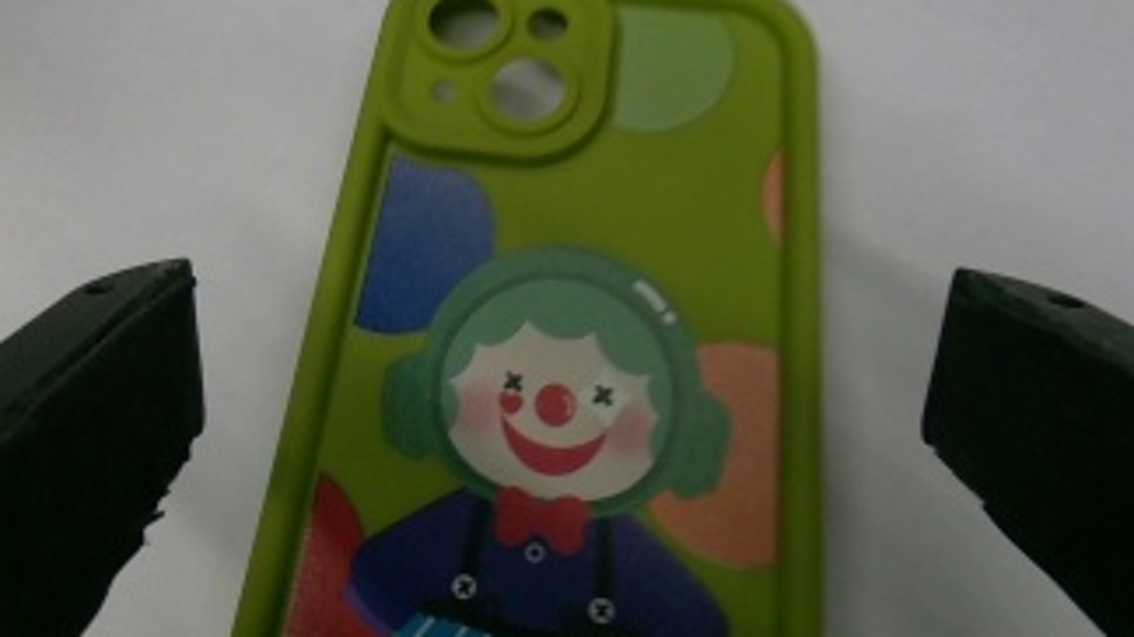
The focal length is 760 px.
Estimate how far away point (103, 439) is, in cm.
6.9
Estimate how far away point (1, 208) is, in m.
0.143
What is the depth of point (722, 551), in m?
0.101
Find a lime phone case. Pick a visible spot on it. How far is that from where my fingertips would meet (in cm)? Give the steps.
Where the fingertips would meet: at (546, 275), depth ≈ 11.2 cm
Lime phone case: at (544, 481), depth ≈ 10.6 cm
Forward = object depth − fingertip depth = 10.6 − 11.2 = -0.6 cm
Right of the fingertips ≈ -0.1 cm
Down from the fingertips ≈ 2.8 cm
Distance = √(forward² + right² + down²) = √((-0.6)² + (-0.1)² + 2.8²) = 2.9 cm
